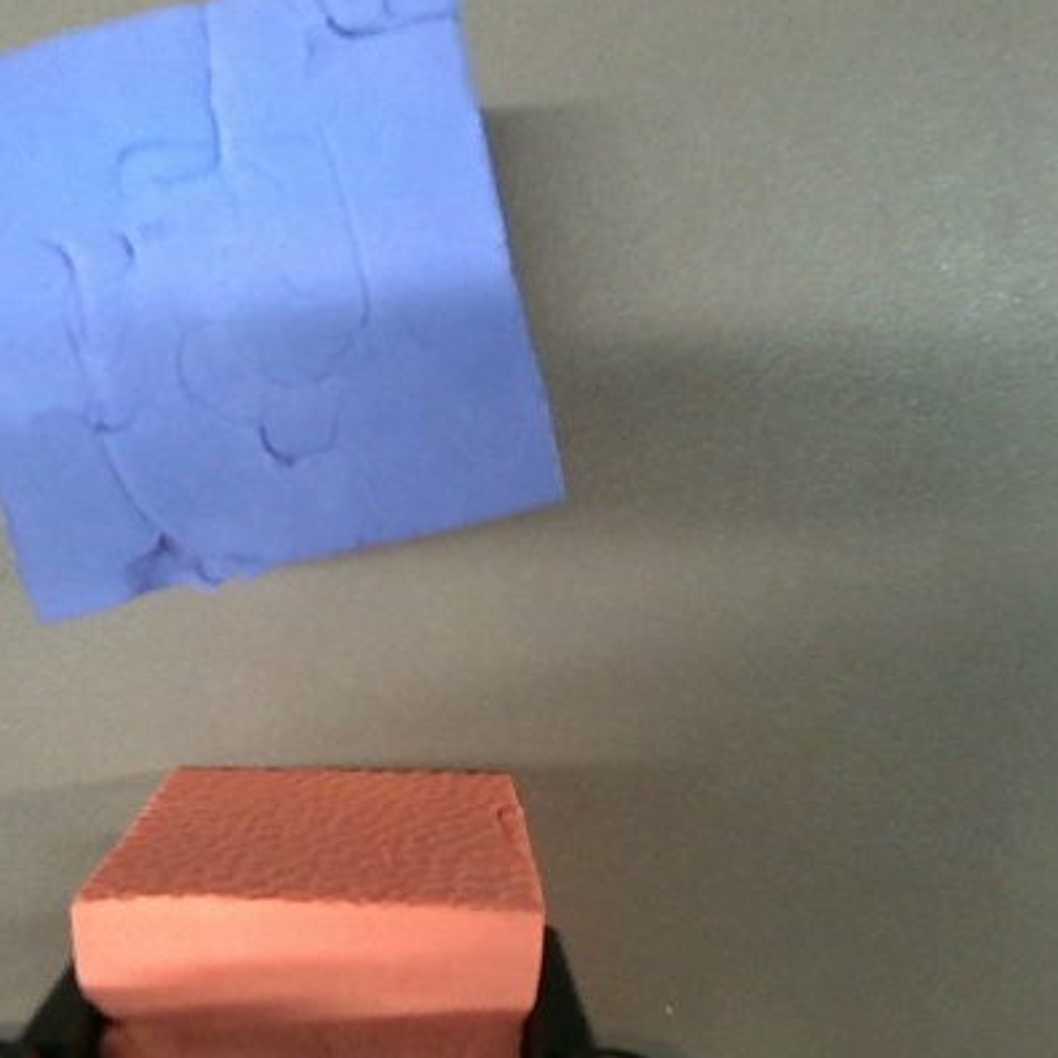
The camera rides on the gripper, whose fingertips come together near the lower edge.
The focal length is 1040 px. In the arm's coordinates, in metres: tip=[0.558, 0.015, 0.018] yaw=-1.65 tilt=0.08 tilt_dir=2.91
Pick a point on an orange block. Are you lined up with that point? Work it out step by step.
Orange block: at (308, 936)
Spot straight below the gripper: (325, 1014)
Error right in the image ≈ 0.001 m
Error up in the image ≈ 0.027 m
Image right, in the arm's axes = (cos(yaw), sin(yaw)) = (cos(-1.65), sin(-1.65)) = (-0.079, -0.997)
Image up, in the arm's axes = (-sin(yaw), cos(yaw)) = (0.997, -0.079)
Move = error right × image right + error up × image up = 0.001 × (-0.079, -0.997) + 0.027 × (0.997, -0.079) = (0.027, -0.003) m
Target = tip + move = (0.558, 0.015) + (0.027, -0.003) = (0.585, 0.012) m
Distance to move = √(0.027² + (-0.003)²) = 0.027 m
Lined up (within 0.02 m)? 0.027 ≥ 0.02, so no
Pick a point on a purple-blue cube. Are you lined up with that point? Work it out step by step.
Purple-blue cube: at (215, 295)
Spot straight below the gripper: (325, 1014)
Error right in the image ≈ -0.005 m
Error up in the image ≈ 0.104 m
Image right, in the arm's axes = (cos(yaw), sin(yaw)) = (cos(-1.65), sin(-1.65)) = (-0.079, -0.997)
Image up, in the arm's axes = (-sin(yaw), cos(yaw)) = (0.997, -0.079)
Move = error right × image right + error up × image up = -0.005 × (-0.079, -0.997) + 0.104 × (0.997, -0.079) = (0.104, -0.003) m
Target = tip + move = (0.558, 0.015) + (0.104, -0.003) = (0.662, 0.012) m
Distance to move = √(0.104² + (-0.003)²) = 0.104 m
Lined up (within 0.02 m)? 0.104 ≥ 0.02, so no
